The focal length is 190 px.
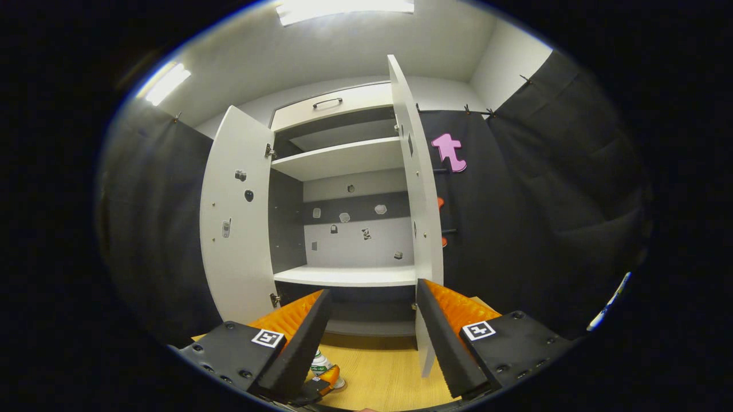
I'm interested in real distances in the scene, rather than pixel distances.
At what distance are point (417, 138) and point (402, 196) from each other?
587 millimetres

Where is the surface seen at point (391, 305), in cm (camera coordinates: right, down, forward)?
(12.1, 54.8, 80.7)

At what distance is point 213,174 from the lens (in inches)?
13.49

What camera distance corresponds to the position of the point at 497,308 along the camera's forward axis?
75.9cm

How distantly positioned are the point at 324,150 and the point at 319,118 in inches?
6.60

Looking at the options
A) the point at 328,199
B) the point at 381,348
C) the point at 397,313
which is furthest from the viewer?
the point at 328,199

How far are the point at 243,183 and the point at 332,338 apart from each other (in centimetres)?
78.3

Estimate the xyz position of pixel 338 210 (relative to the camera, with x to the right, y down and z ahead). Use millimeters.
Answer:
(-141, 2, 887)

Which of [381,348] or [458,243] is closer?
[381,348]

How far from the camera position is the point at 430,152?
3.365 ft

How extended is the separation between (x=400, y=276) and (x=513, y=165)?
0.989 metres

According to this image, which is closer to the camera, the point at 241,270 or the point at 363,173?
the point at 241,270

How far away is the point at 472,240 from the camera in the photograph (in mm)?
903

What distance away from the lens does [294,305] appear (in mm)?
108

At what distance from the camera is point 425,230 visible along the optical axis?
0.251 metres

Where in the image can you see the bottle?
[320,364]

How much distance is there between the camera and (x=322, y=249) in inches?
34.97

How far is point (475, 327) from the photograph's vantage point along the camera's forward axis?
6.2cm
